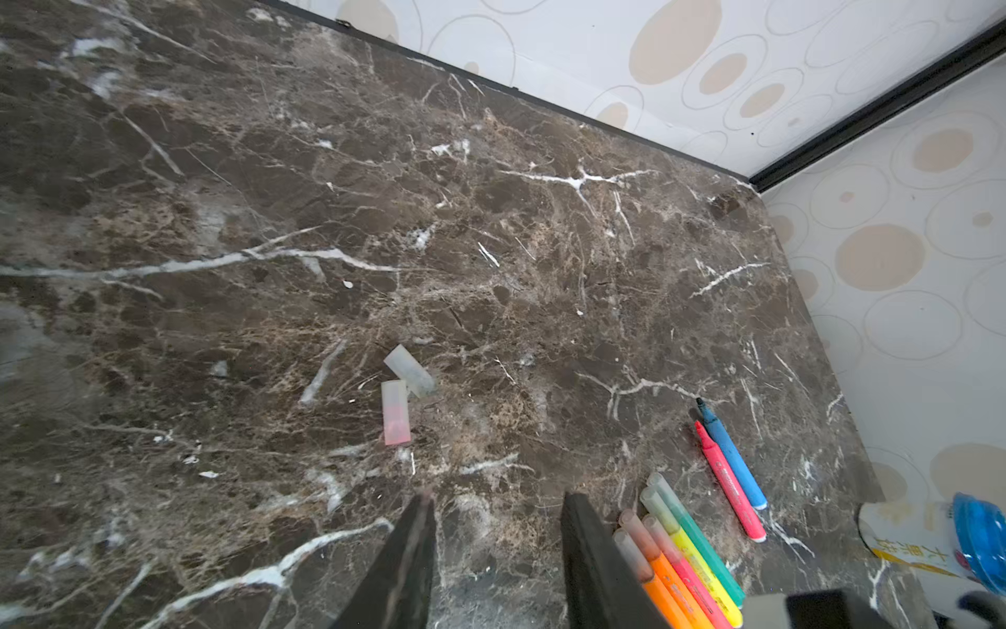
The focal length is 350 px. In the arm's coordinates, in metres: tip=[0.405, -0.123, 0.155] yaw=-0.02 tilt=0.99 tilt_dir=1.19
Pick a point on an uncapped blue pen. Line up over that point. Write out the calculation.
Uncapped blue pen: pixel (731, 456)
Spot straight below the gripper: (384, 498)
Gap right in the image ≈ 0.346 m
Gap up in the image ≈ 0.033 m
Image right, in the arm's axes = (cos(yaw), sin(yaw)) = (cos(-0.02), sin(-0.02)) = (1.000, -0.020)
Image up, in the arm's axes = (-sin(yaw), cos(yaw)) = (0.020, 1.000)
Move = gap right × image right + gap up × image up = 0.346 × (1.000, -0.020) + 0.033 × (0.020, 1.000) = (0.347, 0.026) m
Target = tip + move = (0.405, -0.123) + (0.347, 0.026) = (0.752, -0.097) m
Length of the move = √(0.347² + 0.026²) = 0.348 m
Already lined up (within 0.02 m)? 0.348 ≥ 0.02, so no
